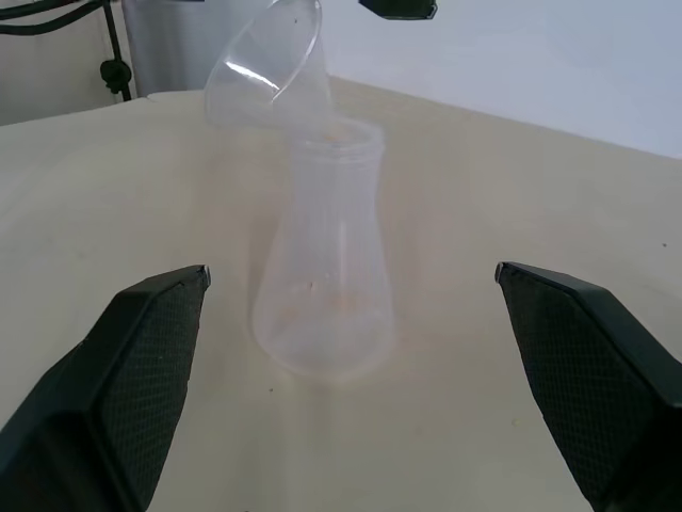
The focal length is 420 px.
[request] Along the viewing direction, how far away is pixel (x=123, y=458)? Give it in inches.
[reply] 2.4 in.
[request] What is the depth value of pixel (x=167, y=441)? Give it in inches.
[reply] 3.0 in.
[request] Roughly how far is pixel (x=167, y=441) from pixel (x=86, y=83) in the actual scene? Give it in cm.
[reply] 97.3 cm.
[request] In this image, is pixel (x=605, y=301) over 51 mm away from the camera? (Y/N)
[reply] Y.
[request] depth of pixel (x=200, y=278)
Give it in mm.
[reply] 101 mm.
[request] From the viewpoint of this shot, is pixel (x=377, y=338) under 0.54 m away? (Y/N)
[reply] Y.
